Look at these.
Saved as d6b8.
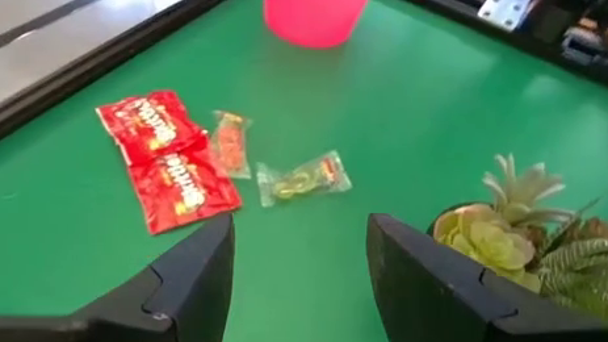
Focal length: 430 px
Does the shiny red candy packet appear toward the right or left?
left
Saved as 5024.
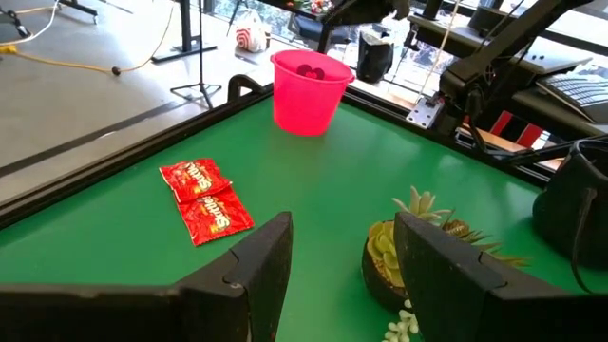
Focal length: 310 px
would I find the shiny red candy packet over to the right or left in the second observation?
left
